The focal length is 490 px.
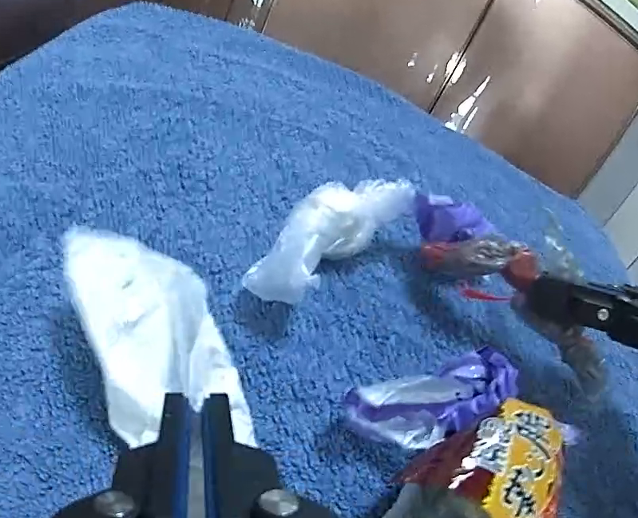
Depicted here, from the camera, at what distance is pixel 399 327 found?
23.4cm

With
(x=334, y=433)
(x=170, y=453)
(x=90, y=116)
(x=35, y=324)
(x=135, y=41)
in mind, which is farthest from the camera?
(x=135, y=41)

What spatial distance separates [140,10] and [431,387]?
0.39 meters

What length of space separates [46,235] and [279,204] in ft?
0.40

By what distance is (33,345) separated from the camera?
0.470 ft

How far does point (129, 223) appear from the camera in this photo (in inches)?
7.96

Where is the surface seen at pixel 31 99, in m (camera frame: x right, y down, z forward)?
(-0.157, -0.094, 0.234)

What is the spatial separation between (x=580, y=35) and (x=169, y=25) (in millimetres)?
993

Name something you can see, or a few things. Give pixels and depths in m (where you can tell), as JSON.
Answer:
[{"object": "blue towel", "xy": [61, 124], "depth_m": 0.229}, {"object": "white crumpled tissue", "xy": [147, 322], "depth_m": 0.141}, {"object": "clear bag", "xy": [324, 236]}, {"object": "red-yellow snack packet", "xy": [514, 474], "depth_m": 0.135}, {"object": "purple-and-clear wrapper", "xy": [434, 394]}]

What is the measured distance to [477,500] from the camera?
0.13 m

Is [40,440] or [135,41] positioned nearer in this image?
[40,440]

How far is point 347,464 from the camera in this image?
0.17 metres

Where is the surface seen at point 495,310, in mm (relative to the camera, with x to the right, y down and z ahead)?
(109, 30, 286)

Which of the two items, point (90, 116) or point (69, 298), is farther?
point (90, 116)

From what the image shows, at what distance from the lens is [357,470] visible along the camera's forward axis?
170mm

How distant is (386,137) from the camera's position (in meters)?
0.39

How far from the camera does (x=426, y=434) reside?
0.18 meters

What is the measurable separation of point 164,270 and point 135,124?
139 millimetres
